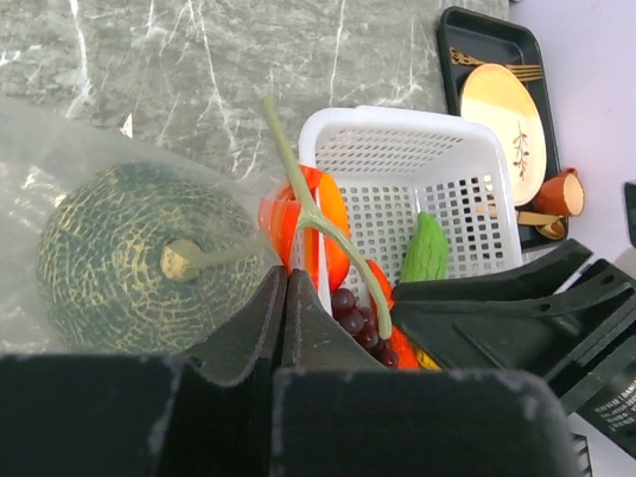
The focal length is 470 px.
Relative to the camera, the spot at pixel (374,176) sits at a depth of 20.0 inches.
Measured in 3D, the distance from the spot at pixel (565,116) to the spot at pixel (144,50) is 25.1 inches.
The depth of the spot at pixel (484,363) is 9.9 inches.
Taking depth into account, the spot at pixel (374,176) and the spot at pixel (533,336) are 11.6 inches apart.
